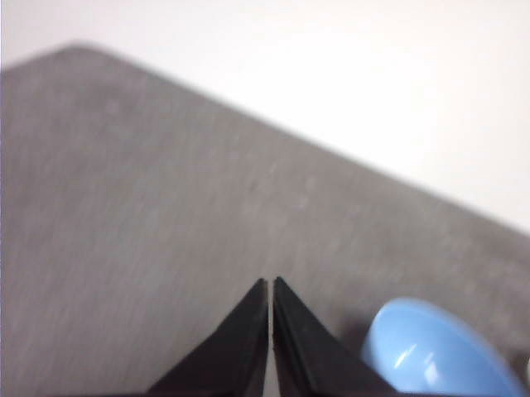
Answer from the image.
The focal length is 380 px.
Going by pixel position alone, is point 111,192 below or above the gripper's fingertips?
Above.
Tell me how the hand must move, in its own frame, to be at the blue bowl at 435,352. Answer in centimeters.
Right 14.0 cm; down 16.7 cm; forward 15.3 cm.
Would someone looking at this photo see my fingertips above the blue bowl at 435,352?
Yes.
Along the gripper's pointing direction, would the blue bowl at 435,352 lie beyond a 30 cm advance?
No.
